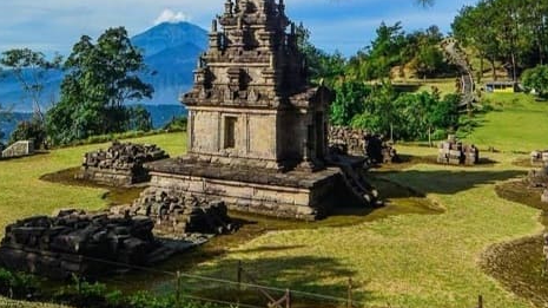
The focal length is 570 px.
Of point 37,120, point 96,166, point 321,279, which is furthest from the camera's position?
point 37,120

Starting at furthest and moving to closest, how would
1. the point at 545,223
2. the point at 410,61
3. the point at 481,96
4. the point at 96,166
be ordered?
the point at 410,61 → the point at 481,96 → the point at 96,166 → the point at 545,223

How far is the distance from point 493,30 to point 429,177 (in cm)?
4591

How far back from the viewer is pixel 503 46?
62.9 m

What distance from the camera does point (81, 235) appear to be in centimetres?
1183

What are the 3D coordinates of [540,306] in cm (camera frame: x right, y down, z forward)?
(478, 273, 1059)

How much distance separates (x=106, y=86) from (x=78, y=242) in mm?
35366

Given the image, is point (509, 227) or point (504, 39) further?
point (504, 39)

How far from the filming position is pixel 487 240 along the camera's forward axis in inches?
586

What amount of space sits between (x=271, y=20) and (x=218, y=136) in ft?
14.3

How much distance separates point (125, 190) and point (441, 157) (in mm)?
15328

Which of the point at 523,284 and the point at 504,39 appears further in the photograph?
the point at 504,39

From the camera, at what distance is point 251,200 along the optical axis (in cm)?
1821

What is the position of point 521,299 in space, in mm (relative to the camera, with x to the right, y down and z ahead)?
(4580, 2685, 10894)

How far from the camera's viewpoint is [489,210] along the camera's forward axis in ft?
59.6

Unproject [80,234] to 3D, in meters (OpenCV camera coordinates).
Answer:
(-4.08, 1.69, 11.91)

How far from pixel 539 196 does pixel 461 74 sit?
52.2m

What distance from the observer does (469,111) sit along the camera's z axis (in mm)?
47965

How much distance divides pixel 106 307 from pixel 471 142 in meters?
32.7

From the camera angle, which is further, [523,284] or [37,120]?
[37,120]

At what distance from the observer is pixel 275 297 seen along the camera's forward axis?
34.2 ft

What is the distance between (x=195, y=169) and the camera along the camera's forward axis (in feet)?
63.3

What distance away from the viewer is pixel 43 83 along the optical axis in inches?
2132
